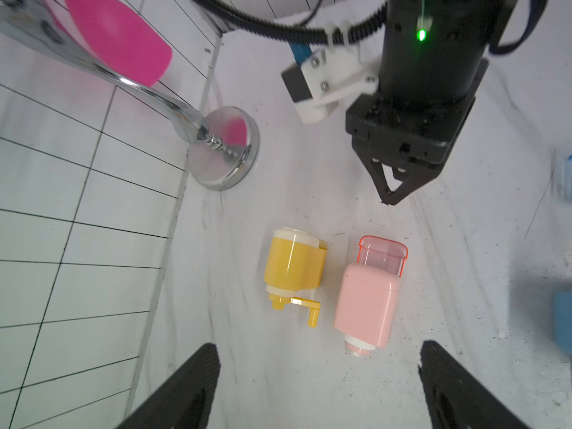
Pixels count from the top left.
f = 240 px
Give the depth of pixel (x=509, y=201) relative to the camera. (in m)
0.241 m

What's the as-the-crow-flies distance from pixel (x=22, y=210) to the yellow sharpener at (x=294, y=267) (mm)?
363 mm

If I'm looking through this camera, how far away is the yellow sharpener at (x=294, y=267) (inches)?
10.3 in

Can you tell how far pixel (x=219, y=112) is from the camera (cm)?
43.7 cm

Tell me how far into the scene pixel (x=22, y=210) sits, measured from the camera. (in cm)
33.9 cm

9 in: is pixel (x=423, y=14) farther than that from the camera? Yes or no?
no

